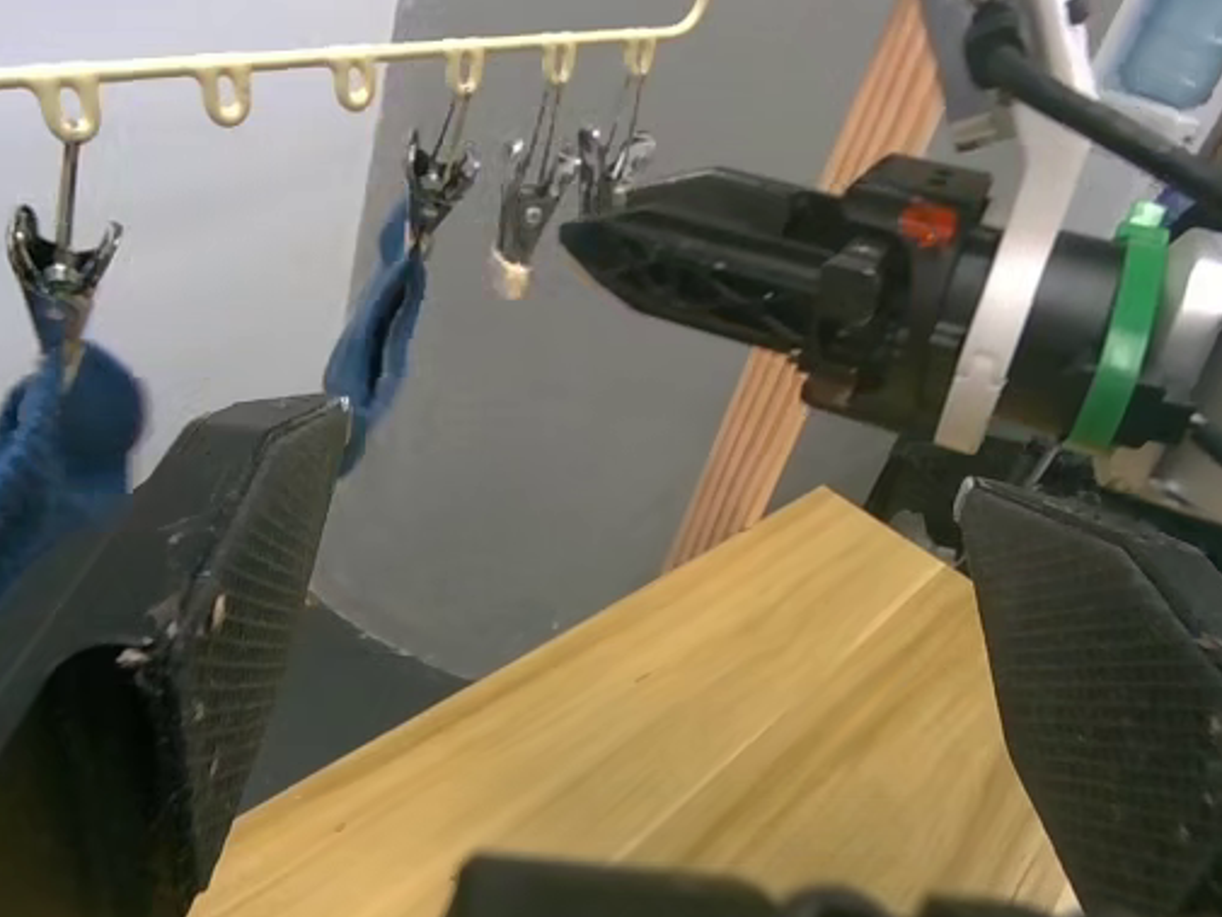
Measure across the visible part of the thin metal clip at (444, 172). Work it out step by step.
Actual span ≈ 1.6 cm
Edge pixels: (408, 174), (478, 171)
Span in pixels = sqrt((478 - 408)^2 + (174 - 171)^2) = 70 px
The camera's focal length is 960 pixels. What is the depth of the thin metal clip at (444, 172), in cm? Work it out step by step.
Depth = focal length * actual span / span in pixels = 960 * 1.6 / 70 = 21.9 cm
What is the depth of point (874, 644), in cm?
51.4
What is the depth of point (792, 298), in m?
0.222
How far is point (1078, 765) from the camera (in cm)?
8.1
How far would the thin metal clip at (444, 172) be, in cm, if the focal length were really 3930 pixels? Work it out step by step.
Depth = focal length * actual span / span in pixels = 3930 * 1.6 / 70 = 89.8 cm
